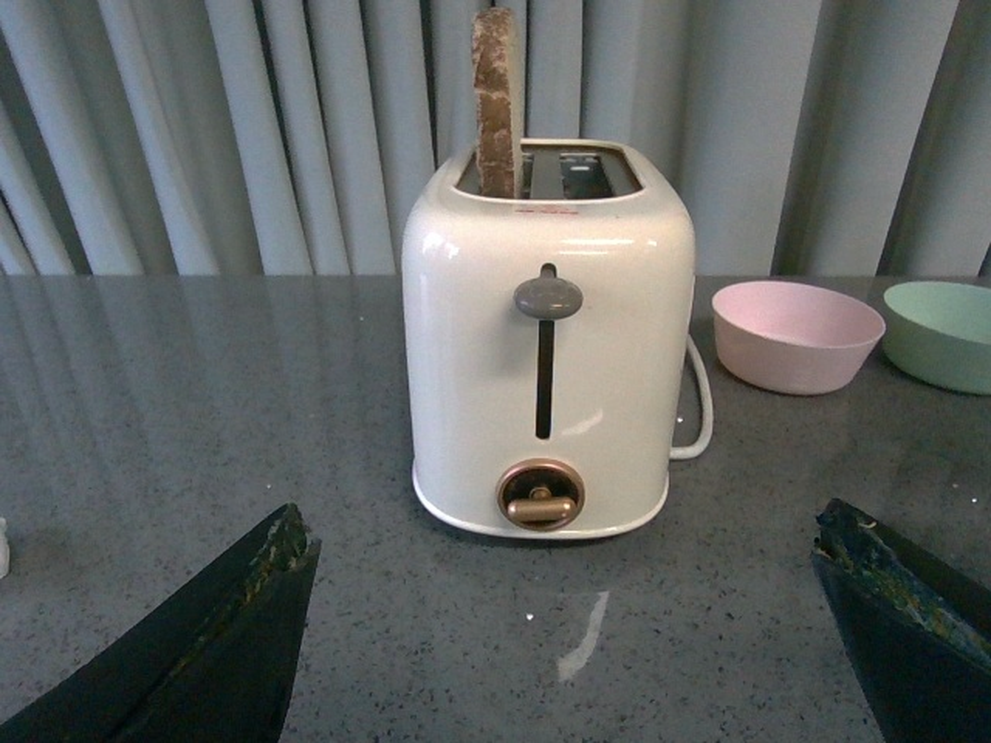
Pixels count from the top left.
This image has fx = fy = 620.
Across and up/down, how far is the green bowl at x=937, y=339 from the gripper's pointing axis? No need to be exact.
12 in right, 5 in down

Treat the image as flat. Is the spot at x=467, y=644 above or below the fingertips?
Below

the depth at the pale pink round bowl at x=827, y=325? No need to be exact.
19 in

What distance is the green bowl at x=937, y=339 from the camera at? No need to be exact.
16 in

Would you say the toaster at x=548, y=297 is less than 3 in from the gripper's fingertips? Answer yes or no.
No

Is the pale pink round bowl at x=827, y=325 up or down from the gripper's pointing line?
Down

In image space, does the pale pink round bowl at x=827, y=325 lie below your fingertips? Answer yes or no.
No

